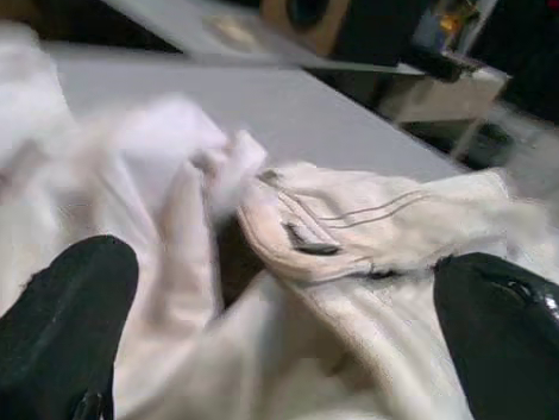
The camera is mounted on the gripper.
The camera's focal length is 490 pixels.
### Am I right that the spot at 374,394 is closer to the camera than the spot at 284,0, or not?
yes

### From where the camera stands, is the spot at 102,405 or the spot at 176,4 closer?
spot at 102,405

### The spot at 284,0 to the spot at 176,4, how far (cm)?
22.1

